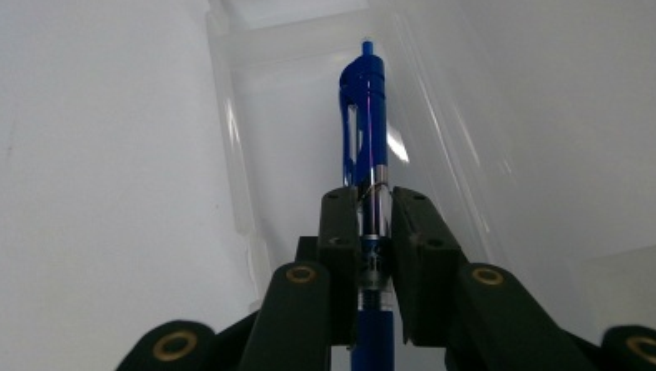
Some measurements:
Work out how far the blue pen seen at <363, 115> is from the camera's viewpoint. I'd say 10.7 cm.
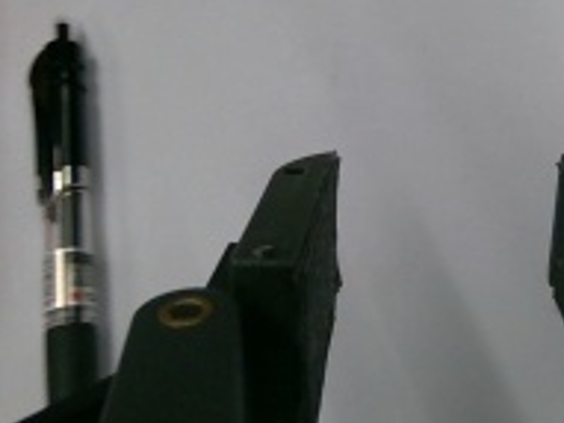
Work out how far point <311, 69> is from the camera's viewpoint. I'd say 19.4 cm.
